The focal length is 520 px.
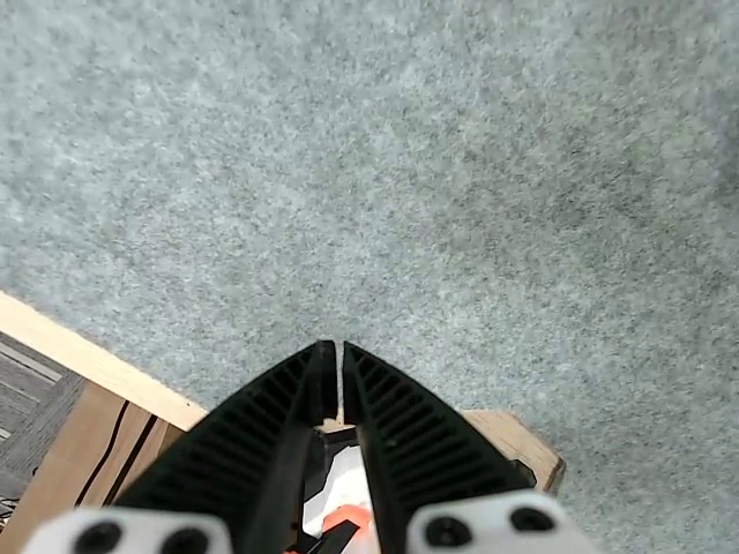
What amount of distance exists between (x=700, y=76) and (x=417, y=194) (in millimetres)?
94

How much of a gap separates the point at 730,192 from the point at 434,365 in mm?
123

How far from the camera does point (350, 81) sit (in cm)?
16.1

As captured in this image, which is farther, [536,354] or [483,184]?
[536,354]

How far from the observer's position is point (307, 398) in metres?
0.12

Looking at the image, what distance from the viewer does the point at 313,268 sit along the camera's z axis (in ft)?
0.63

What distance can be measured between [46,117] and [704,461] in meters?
0.32

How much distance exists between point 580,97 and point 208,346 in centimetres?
16.1

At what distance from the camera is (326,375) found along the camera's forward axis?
0.12 meters

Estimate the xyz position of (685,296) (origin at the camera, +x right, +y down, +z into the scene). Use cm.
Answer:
(12.8, 1.0, 20.6)

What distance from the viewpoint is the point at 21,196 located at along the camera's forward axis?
176mm

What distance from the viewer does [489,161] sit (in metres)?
0.17

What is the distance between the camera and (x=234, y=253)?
0.621 ft

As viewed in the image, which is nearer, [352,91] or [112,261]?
[352,91]

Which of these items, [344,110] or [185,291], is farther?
[185,291]

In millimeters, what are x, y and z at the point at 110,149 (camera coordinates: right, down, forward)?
(-78, -39, 169)

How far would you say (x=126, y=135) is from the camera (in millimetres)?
167

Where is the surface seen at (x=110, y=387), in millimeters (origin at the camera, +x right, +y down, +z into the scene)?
(-104, 49, 223)

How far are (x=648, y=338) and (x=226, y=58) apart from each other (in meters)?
0.19

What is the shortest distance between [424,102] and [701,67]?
8.5cm

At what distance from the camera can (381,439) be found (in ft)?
0.32
